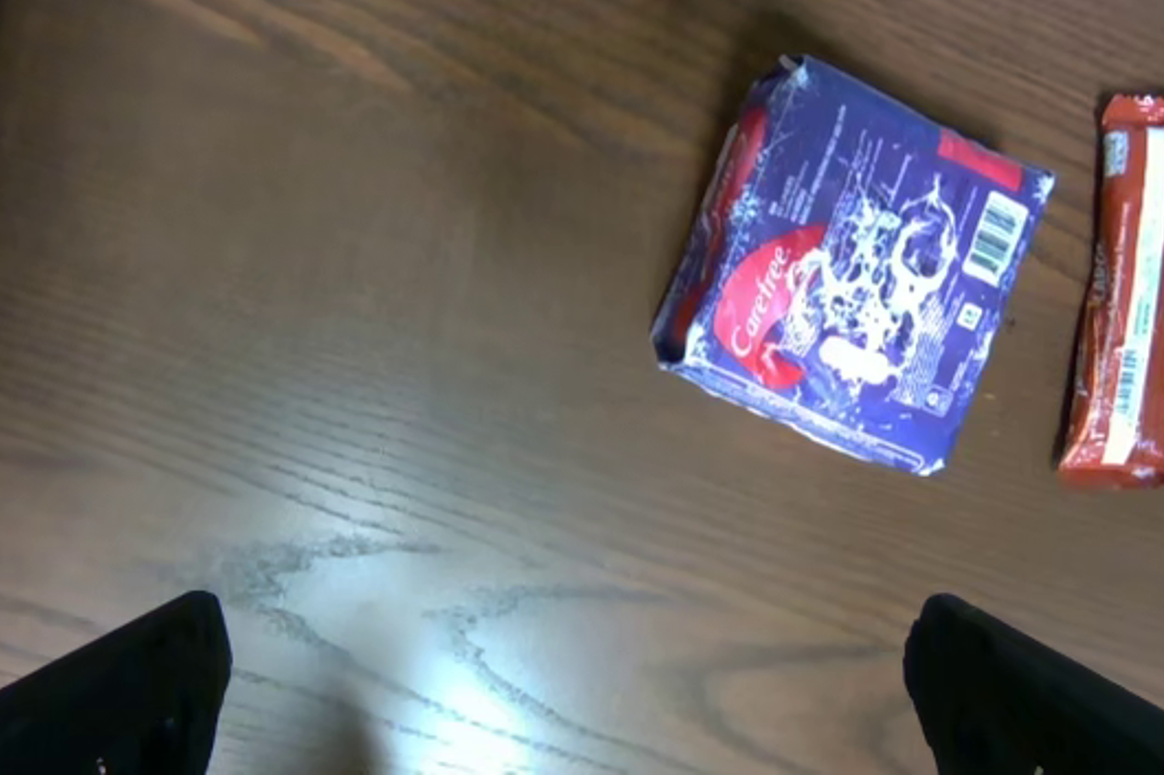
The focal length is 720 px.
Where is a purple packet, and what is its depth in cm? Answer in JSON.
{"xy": [831, 312], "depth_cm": 26.1}
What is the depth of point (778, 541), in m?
0.333
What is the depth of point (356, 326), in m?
0.299
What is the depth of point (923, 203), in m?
0.262
